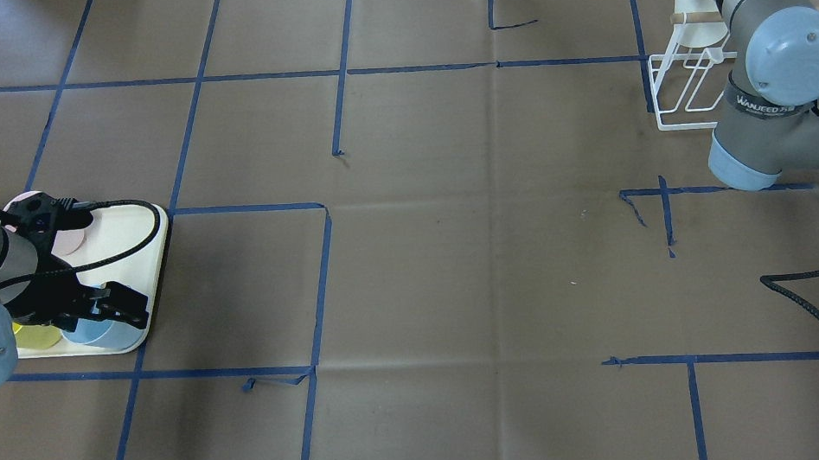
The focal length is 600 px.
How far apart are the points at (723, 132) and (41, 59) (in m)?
1.109
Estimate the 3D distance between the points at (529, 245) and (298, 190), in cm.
35.6
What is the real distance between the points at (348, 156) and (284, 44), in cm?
25.9
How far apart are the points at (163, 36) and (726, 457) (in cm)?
108.3
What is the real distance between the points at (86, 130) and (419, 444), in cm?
74.1
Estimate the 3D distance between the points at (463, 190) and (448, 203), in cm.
2.9
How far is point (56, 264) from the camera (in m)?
0.619
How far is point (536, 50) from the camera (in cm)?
99.0
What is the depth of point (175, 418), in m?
0.779
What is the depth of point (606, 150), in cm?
90.8
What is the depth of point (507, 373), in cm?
77.9
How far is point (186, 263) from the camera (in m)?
0.869
